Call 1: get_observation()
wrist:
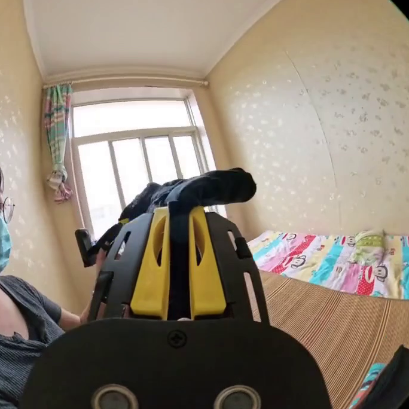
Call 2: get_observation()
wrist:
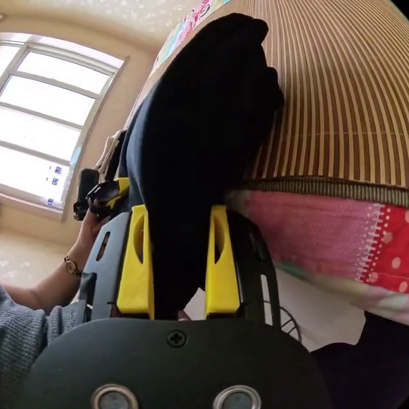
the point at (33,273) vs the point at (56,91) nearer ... The point at (33,273)
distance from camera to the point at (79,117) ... 1.34 m
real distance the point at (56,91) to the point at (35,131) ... 0.53 m
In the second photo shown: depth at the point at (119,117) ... 1.47 m
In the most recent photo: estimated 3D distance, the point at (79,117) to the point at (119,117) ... 0.48 m
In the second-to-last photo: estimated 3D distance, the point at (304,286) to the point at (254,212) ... 1.50 m
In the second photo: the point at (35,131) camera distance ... 1.06 m
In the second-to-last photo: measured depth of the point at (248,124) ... 2.11 m
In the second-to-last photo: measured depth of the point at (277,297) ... 0.93 m
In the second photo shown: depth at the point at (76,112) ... 1.31 m
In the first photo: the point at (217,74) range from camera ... 2.22 m
